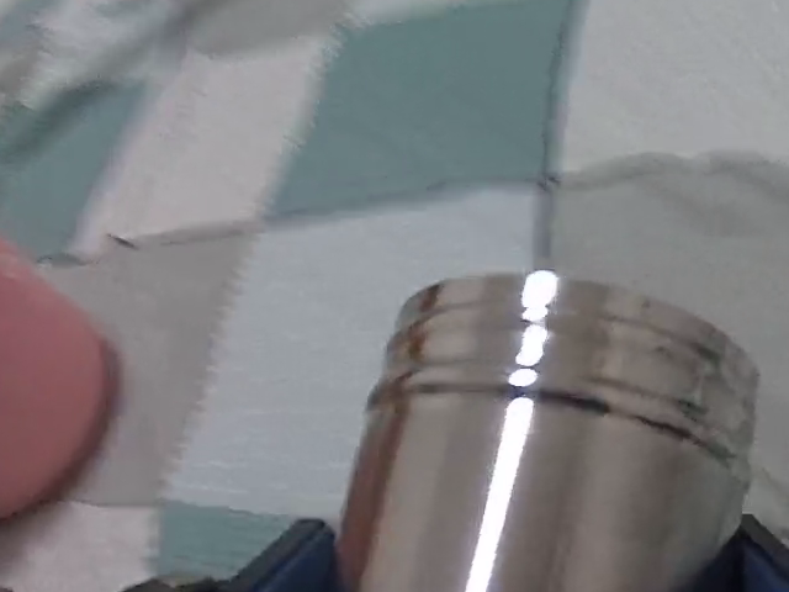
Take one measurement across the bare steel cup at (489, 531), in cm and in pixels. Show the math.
Physical size ≈ 5.1 cm
Edges: (340, 520), (723, 549)
Size in the image = √((723 - 340)² + (549 - 520)²) = 384 px
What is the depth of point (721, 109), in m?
0.251
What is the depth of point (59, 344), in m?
0.252
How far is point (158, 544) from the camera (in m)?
0.226
